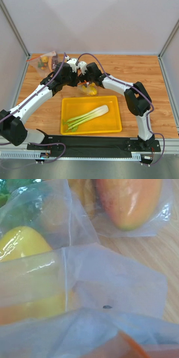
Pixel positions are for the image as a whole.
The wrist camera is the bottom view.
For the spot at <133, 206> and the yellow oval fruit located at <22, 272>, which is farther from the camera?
the spot at <133, 206>
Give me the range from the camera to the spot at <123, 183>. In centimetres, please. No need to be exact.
19cm
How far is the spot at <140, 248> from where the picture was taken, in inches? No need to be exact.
10in
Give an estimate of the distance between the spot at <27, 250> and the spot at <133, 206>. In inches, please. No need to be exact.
4in
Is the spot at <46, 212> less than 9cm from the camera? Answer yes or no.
no
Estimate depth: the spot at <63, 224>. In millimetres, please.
178mm
